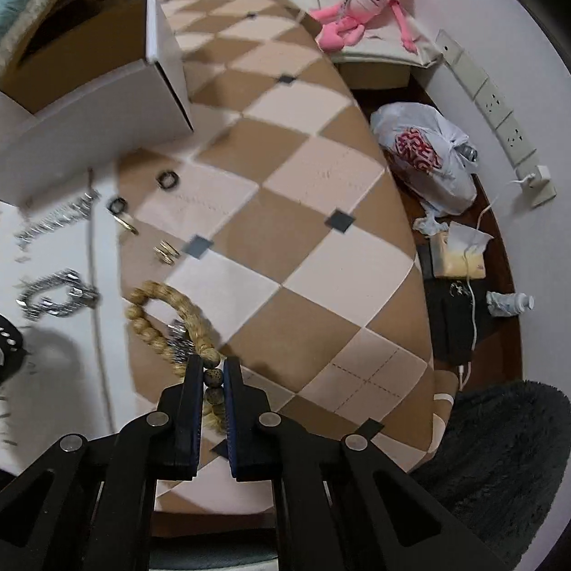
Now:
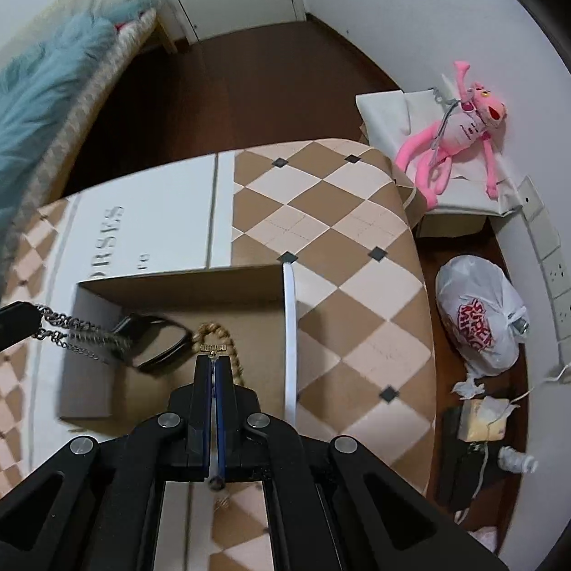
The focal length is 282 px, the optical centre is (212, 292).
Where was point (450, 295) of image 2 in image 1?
[384, 131]
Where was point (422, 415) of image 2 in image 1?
[335, 93]
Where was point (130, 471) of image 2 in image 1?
on the gripper
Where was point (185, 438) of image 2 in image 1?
on the gripper
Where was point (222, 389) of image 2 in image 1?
on the gripper
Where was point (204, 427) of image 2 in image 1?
on the gripper
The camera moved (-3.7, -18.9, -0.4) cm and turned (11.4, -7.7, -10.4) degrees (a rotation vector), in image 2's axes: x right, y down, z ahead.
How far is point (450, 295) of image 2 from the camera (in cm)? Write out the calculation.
Same point in image 1: (384, 131)
Lens distortion: too large to triangulate
Estimated depth ≈ 45.2 cm
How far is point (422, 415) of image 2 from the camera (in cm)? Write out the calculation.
Same point in image 1: (335, 93)
Lens distortion: too large to triangulate
Estimated depth ≈ 16.0 cm
